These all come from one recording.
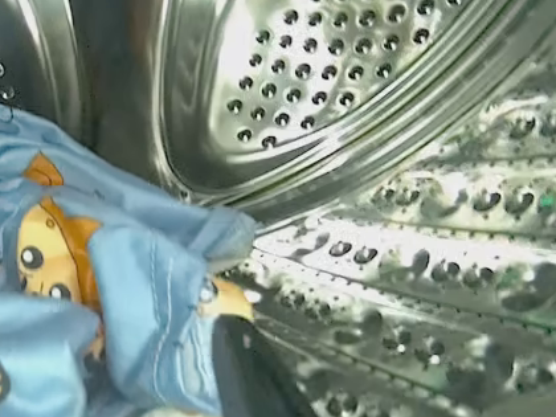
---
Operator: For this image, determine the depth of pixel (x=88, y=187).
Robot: about 0.230 metres
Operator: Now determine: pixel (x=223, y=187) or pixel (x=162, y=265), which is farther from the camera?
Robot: pixel (x=223, y=187)
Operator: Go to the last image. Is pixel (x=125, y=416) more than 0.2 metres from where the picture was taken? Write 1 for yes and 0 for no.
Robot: 0
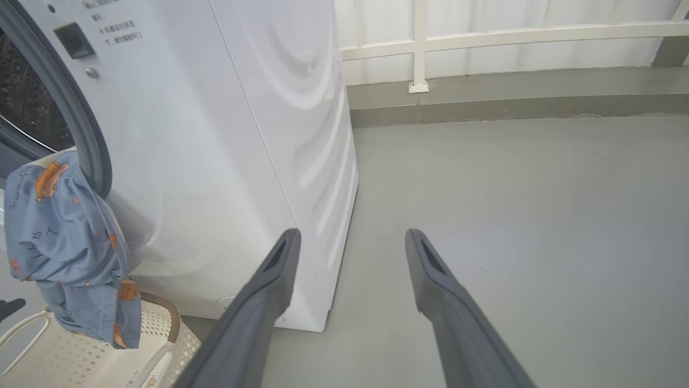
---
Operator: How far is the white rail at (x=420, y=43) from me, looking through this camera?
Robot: about 0.820 metres
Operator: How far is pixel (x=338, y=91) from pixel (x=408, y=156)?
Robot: about 0.365 metres
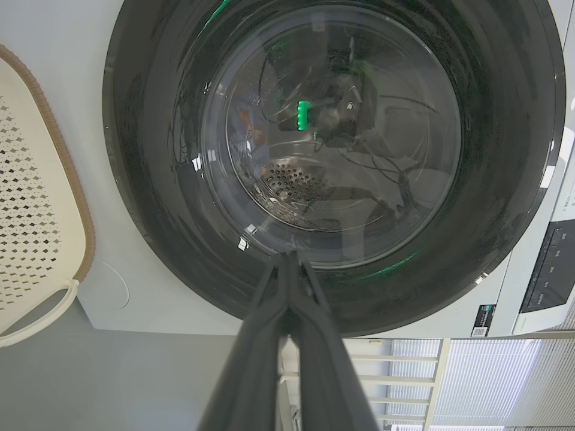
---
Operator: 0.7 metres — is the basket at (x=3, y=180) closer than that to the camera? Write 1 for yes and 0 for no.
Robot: 1
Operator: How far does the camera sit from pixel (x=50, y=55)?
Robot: about 0.325 metres
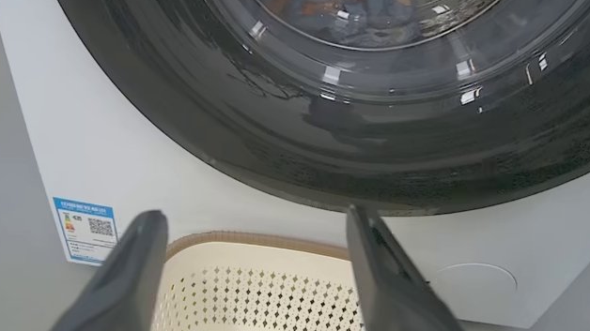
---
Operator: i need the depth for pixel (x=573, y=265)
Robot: about 0.515 metres
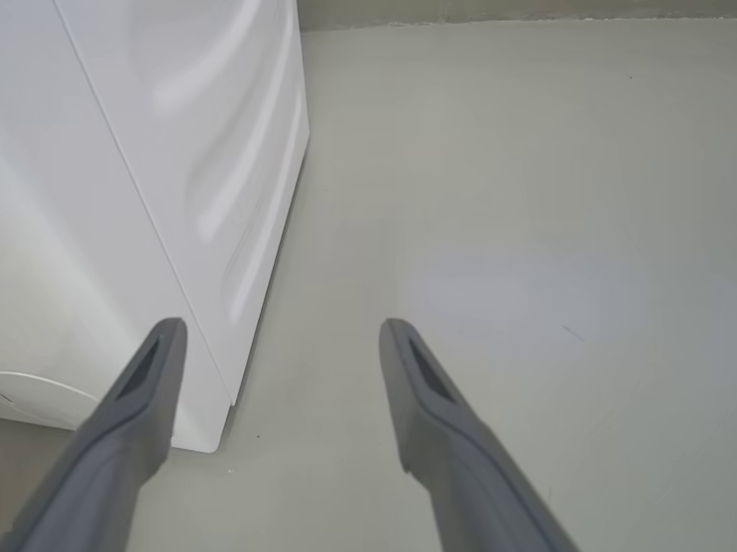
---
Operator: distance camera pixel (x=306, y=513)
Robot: about 0.339 metres
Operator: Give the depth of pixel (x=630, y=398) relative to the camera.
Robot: about 0.400 metres
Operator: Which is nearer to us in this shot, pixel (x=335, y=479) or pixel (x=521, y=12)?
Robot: pixel (x=335, y=479)
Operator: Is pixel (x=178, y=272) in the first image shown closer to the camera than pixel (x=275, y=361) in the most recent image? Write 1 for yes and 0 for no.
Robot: 1
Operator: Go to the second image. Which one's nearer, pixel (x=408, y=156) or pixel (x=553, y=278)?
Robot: pixel (x=553, y=278)
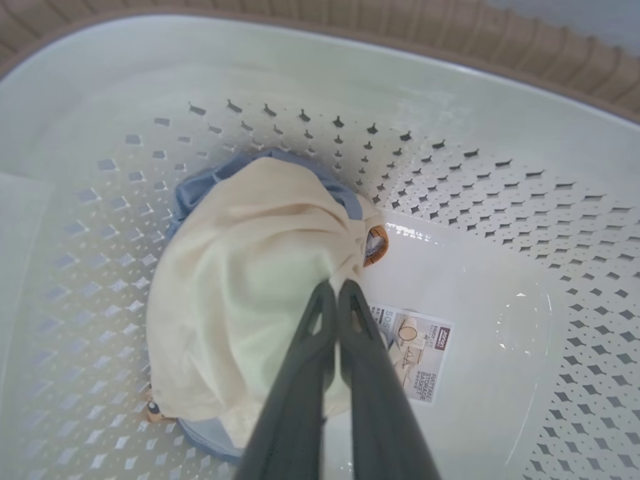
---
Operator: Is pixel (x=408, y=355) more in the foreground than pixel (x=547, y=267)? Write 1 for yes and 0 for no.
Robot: 0
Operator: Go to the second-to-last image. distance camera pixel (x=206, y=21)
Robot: about 0.262 metres
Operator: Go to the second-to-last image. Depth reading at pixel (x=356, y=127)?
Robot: about 0.632 metres
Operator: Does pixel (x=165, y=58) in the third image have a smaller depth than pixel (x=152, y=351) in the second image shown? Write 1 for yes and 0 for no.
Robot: 1
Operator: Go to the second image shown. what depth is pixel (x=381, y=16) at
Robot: about 0.817 metres
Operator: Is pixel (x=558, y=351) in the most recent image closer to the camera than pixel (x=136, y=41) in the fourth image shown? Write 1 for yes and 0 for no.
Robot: 1
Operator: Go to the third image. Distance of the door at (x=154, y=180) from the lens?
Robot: about 0.341 metres
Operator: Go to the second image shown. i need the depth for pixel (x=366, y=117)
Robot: about 0.918 metres
